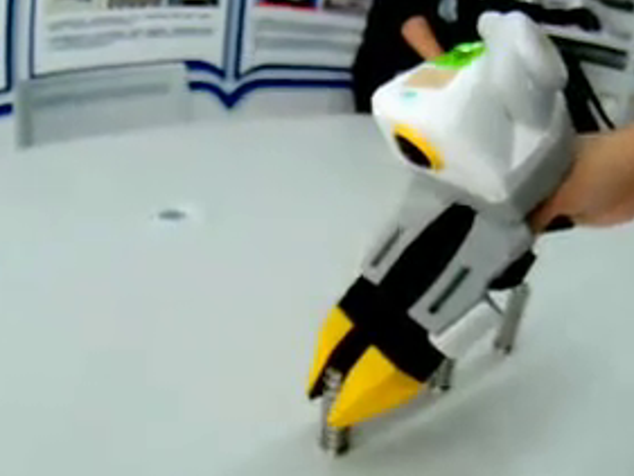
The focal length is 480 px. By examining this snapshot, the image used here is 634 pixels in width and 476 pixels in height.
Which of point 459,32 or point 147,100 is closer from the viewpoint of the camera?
point 147,100

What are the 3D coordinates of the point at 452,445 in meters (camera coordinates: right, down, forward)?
(0.078, 0.121, 0.254)

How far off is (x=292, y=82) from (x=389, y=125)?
2424 millimetres

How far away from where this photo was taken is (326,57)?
2.533 metres

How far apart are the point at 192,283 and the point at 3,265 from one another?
0.219 meters

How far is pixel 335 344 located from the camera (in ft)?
0.778

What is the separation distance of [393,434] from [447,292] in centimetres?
10.8

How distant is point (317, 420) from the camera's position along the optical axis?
271 millimetres

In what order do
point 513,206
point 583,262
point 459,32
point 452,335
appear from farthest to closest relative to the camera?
point 459,32
point 583,262
point 452,335
point 513,206

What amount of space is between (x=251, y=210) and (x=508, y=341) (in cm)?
35.2

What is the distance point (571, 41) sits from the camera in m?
2.284

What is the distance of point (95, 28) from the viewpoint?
1806 mm

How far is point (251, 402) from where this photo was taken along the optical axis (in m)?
0.281

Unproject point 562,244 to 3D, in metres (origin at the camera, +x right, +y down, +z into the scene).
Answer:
(0.321, 0.004, 0.570)

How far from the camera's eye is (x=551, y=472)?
23.1cm

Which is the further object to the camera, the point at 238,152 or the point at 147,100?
the point at 147,100

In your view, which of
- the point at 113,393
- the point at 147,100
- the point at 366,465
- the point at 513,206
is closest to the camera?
the point at 513,206

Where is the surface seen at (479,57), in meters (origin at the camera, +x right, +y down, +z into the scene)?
(0.063, -0.074, 0.176)

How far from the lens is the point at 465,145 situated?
0.175m

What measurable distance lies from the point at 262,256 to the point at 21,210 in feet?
1.191

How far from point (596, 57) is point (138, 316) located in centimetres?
279.0

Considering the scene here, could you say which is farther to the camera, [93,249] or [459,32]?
[459,32]

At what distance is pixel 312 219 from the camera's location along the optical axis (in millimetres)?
570
